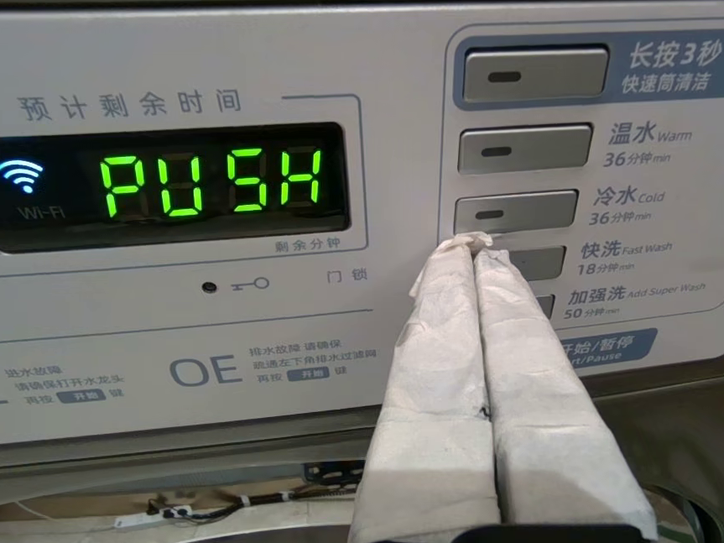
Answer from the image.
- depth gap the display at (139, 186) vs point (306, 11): 2.0 cm
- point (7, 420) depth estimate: 14.9 cm
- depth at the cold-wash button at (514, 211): 11.3 cm
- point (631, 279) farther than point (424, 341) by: 3.1 cm
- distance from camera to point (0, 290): 12.1 cm
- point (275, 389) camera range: 14.8 cm
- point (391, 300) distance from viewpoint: 12.8 cm
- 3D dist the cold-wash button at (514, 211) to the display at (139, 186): 7.3 cm
